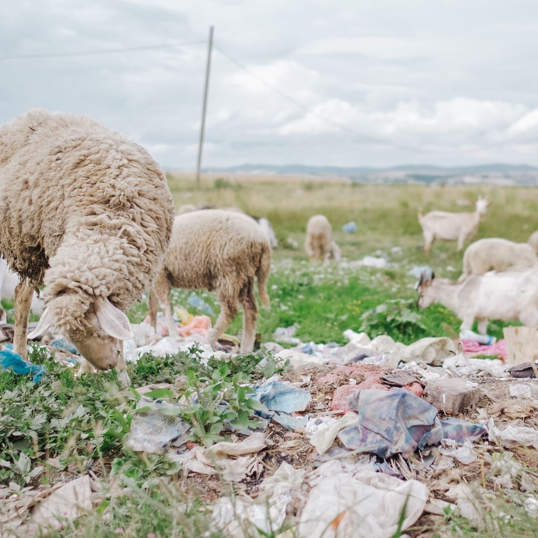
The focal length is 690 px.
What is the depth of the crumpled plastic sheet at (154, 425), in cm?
343.2
